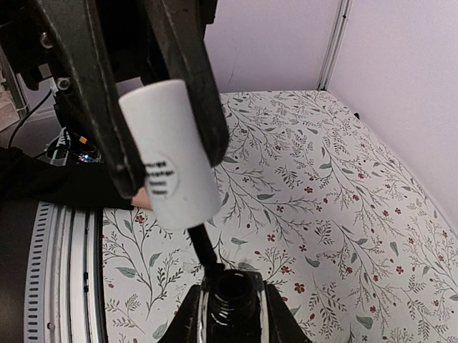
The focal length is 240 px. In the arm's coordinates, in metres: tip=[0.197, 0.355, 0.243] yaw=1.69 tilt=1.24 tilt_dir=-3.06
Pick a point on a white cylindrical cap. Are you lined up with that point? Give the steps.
White cylindrical cap: at (182, 189)
Spot straight below the gripper: (233, 294)
Gap right in the picture ≈ -0.016 m
Gap up in the picture ≈ 0.001 m
Picture right, in the arm's axes = (cos(yaw), sin(yaw)) = (cos(1.69), sin(1.69)) = (-0.119, 0.993)
Picture up, in the arm's axes = (-sin(yaw), cos(yaw)) = (-0.993, -0.119)
Move = gap right × picture right + gap up × picture up = -0.016 × (-0.119, 0.993) + 0.001 × (-0.993, -0.119) = (0.001, -0.016) m
New position = tip + move = (0.197, 0.355) + (0.001, -0.016) = (0.198, 0.339) m
Distance to move = √(0.001² + (-0.016)²) = 0.016 m
Lined up (within 0.02 m)? 0.016 < 0.02, so yes
